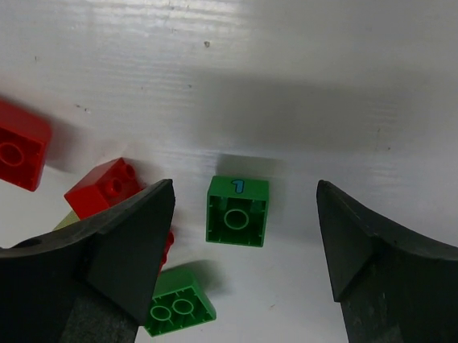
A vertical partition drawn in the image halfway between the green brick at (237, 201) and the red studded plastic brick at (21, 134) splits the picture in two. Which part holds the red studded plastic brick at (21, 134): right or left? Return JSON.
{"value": "left"}

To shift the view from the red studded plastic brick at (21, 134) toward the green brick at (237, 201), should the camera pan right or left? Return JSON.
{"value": "right"}

